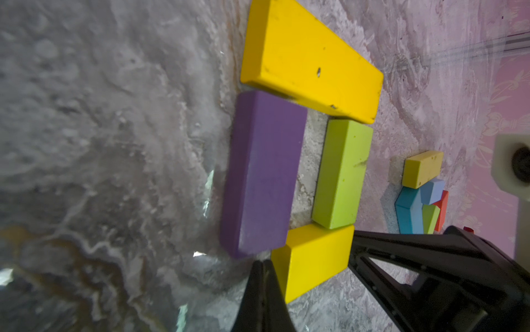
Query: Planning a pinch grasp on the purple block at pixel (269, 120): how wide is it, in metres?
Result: Somewhere near 0.030 m.
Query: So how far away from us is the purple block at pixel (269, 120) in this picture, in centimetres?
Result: About 7.1 cm from the camera.
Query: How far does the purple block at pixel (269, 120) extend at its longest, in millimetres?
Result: It's about 60 mm long.
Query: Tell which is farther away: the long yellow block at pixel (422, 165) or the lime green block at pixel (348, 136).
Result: Probably the long yellow block.
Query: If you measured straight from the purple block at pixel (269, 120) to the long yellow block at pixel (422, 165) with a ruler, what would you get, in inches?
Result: The distance is about 8.3 in.
